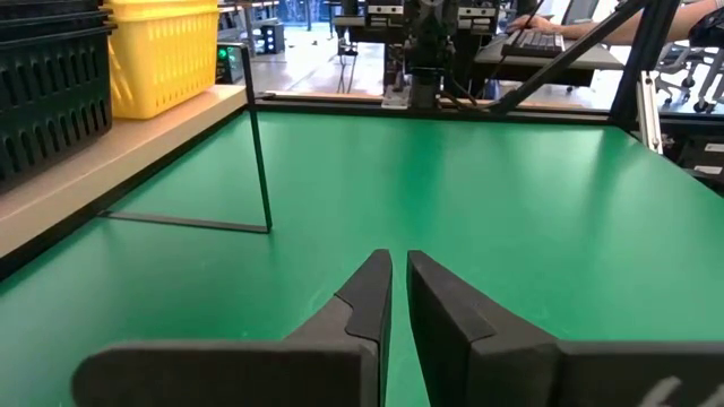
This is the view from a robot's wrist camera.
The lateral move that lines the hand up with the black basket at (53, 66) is 14.9 centimeters to the left.
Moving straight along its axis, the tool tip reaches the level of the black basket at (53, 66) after 7.6 centimeters.
